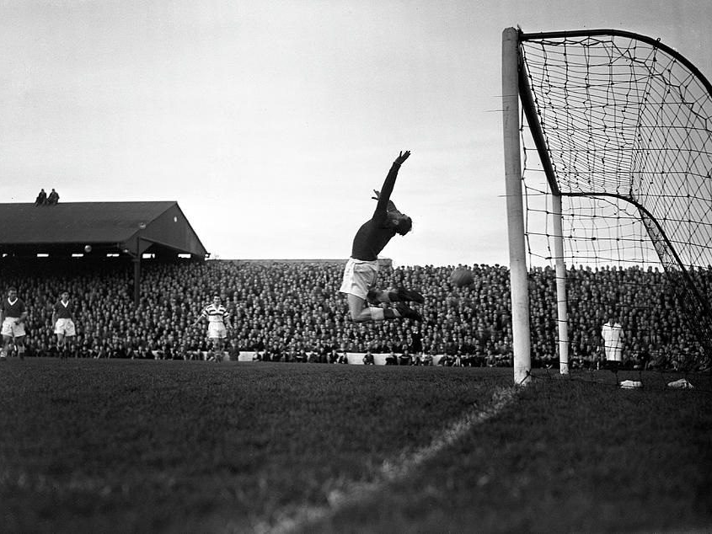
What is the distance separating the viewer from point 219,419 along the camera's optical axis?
4.81 m

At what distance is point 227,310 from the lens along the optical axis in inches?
854

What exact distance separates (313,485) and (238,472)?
1.63 ft

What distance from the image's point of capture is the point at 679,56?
26.3 ft

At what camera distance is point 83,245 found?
2552 cm

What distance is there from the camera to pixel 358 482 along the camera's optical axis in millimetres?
2983

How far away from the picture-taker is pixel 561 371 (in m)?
10.9

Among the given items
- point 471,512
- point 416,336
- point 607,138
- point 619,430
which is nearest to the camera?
point 471,512

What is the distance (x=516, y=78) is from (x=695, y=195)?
2.96 metres

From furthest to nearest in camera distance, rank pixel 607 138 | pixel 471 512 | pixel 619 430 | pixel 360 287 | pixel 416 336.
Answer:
pixel 416 336, pixel 607 138, pixel 360 287, pixel 619 430, pixel 471 512

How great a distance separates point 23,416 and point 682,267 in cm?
887

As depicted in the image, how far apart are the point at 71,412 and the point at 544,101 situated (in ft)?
24.3

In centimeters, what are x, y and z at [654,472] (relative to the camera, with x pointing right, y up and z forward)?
(145, -100, 322)

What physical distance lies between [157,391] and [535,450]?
437 centimetres

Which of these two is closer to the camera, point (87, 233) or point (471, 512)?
point (471, 512)

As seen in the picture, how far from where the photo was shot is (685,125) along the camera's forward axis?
8748mm

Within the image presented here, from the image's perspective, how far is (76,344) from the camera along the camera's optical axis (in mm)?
22358

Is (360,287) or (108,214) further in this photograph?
(108,214)

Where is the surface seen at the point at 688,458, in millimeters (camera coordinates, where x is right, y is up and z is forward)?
(1787, -1029, 3554)

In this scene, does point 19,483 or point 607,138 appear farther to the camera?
point 607,138

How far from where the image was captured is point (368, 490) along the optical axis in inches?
112

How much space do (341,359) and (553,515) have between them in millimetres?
16859

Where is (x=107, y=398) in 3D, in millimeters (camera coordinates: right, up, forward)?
(-2331, -1237, 6160)
